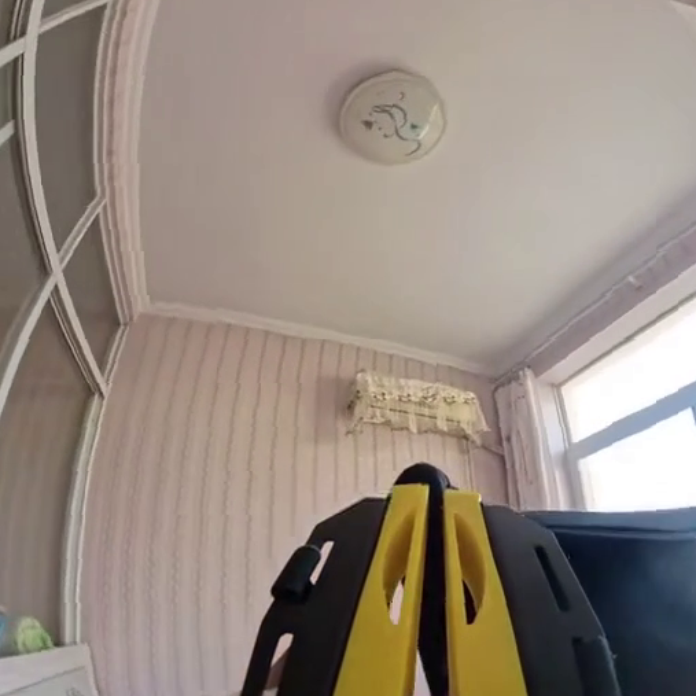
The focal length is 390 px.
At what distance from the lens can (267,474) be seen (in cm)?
231.3

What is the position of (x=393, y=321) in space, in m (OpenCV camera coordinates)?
(0.339, -0.204, 3.018)

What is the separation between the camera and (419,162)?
1.981 meters

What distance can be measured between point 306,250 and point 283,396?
968 mm

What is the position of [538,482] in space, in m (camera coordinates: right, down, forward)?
(1.412, 0.947, 2.491)

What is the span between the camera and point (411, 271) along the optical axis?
260.3 cm

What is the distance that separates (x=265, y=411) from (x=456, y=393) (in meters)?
1.414

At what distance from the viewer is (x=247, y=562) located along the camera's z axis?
1.940 m

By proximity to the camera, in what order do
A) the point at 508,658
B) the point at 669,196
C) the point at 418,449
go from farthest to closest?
the point at 418,449, the point at 669,196, the point at 508,658

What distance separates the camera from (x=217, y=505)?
211.2 cm

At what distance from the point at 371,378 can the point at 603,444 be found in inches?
71.43

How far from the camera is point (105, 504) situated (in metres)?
1.947

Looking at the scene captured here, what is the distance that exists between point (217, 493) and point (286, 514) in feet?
1.426

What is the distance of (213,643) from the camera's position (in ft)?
5.272

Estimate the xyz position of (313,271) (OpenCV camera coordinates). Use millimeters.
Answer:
(-232, -508, 2624)

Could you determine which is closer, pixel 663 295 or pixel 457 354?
pixel 663 295

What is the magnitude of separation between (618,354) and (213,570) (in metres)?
3.226

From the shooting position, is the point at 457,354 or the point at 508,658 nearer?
the point at 508,658

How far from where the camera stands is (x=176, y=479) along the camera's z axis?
215.0 cm

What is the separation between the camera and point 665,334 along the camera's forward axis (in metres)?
2.239

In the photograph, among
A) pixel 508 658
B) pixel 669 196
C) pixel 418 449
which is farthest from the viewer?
pixel 418 449

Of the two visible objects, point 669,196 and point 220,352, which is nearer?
point 669,196

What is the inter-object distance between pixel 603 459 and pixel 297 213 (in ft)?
8.835
